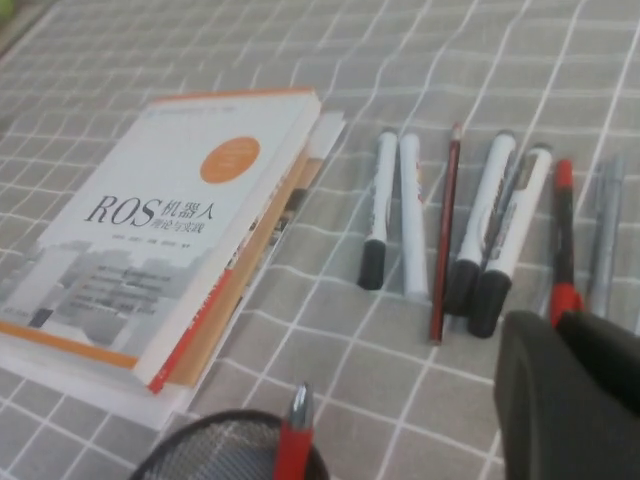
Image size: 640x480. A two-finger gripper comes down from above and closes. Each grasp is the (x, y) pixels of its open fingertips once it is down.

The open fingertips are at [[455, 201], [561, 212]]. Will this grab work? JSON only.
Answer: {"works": true}

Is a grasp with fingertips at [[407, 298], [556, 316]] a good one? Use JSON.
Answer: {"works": false, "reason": "slips"}

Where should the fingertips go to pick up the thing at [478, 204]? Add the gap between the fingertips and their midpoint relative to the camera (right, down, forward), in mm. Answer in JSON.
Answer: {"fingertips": [[451, 227], [548, 236]], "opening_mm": 59, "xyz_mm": [115, -9, 373]}

